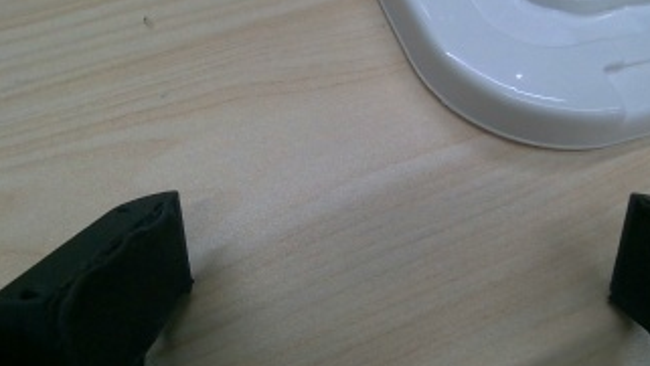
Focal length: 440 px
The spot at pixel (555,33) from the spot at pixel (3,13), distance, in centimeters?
Estimated: 16.5cm.
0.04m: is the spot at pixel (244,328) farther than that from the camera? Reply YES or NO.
YES
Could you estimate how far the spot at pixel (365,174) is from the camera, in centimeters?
It's 10.9cm away.
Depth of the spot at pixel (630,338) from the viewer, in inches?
It's 3.4in away.
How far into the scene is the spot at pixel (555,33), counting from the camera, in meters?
Close to 0.117m.
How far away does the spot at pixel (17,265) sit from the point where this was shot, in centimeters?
I'd estimate 10.5cm.
